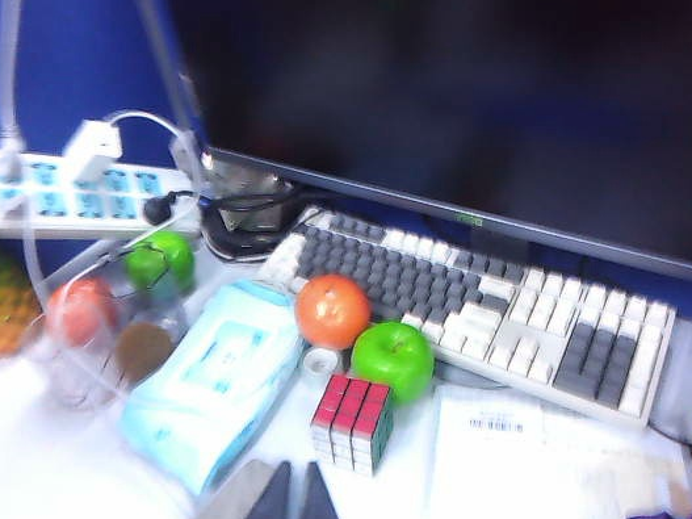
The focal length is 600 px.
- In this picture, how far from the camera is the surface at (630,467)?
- 517 millimetres
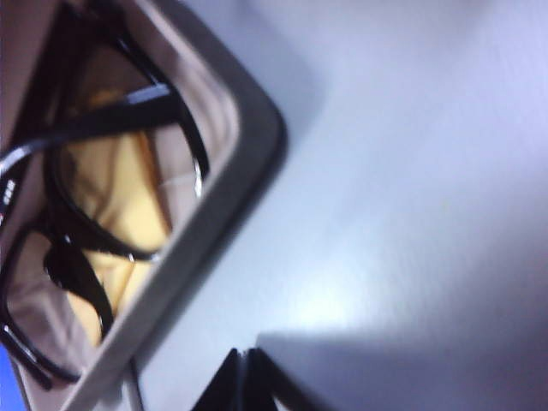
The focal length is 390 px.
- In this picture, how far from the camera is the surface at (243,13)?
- 93 millimetres
